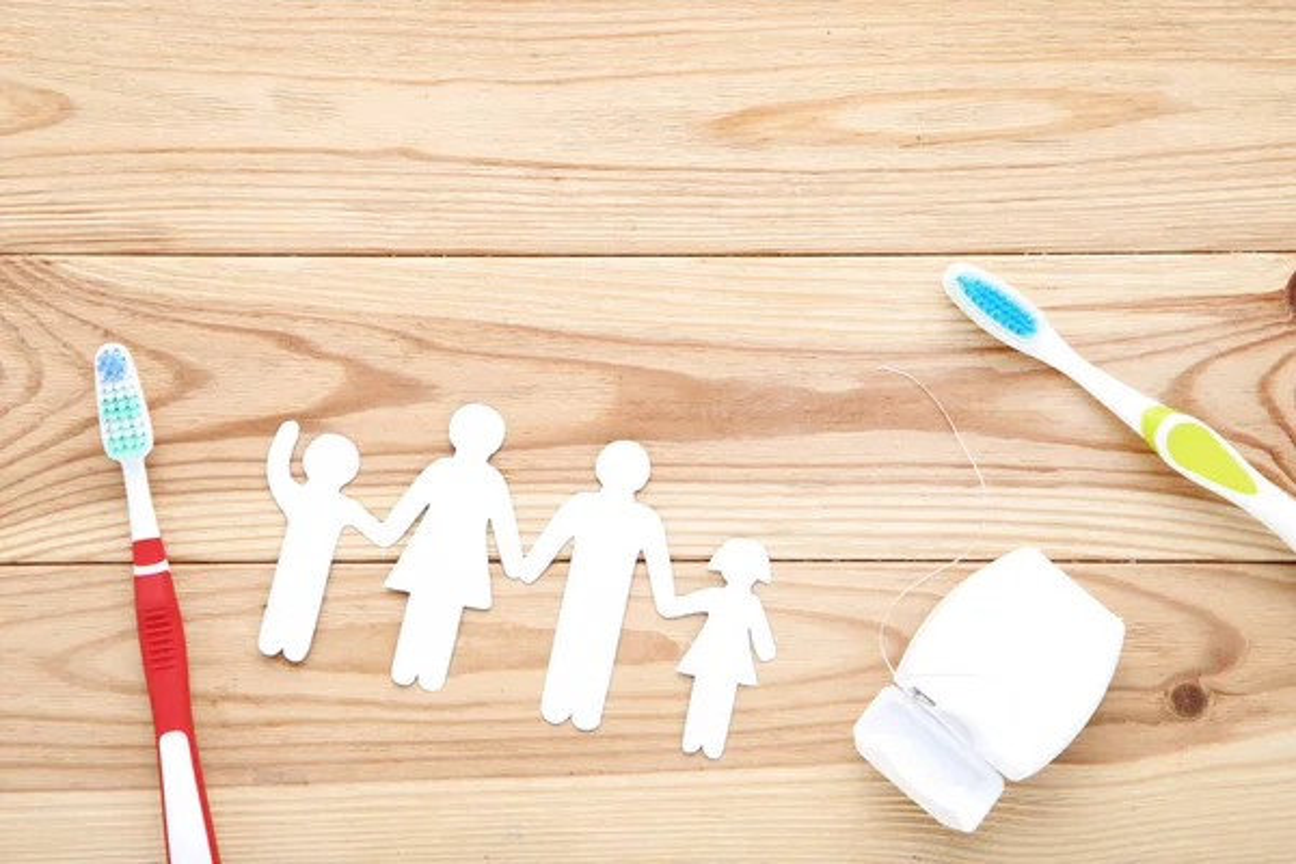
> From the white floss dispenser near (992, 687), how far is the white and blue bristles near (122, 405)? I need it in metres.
0.222 meters
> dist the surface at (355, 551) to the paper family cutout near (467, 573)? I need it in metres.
0.029 meters
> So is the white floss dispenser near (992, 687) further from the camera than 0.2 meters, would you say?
Yes
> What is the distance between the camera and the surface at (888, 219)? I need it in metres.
0.496 meters
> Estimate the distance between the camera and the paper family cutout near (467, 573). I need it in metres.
0.484 meters
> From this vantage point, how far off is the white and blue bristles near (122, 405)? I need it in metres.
0.476 meters
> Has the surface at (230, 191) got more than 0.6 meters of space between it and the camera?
No
